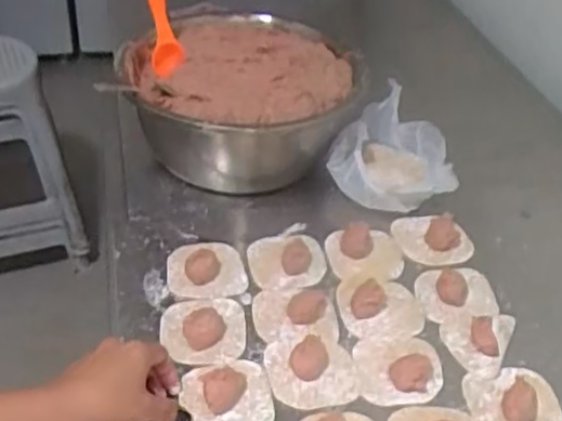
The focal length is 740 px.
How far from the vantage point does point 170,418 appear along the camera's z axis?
1.959 feet

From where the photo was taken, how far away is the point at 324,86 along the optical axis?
86.8 cm

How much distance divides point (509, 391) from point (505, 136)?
440mm

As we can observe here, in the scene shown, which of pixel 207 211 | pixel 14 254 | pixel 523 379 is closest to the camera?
pixel 523 379

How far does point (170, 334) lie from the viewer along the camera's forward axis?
0.671 metres

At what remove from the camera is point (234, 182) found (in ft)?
2.746

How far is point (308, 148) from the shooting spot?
81.0 cm

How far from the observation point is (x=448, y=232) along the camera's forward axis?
799mm

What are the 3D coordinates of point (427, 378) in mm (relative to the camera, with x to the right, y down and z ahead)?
(125, 144, 643)

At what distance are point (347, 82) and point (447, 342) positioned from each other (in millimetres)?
361

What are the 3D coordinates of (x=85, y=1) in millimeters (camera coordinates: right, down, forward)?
(-737, -786, 2737)

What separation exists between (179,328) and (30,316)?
4.520 feet

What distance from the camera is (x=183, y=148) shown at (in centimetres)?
83.8

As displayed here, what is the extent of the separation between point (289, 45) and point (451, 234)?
31.3 cm

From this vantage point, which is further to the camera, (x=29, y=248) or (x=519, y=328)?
(x=29, y=248)

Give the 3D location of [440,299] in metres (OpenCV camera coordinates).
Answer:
(0.156, 0.087, 0.734)

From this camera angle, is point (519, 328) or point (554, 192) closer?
point (519, 328)

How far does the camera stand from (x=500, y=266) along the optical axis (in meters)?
0.779

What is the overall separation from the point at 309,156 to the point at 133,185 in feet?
0.819

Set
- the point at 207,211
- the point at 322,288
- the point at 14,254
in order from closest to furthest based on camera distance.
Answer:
1. the point at 322,288
2. the point at 207,211
3. the point at 14,254

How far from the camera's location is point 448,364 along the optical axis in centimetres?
68.9

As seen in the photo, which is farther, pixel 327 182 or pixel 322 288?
pixel 327 182

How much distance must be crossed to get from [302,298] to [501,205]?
1.033 feet
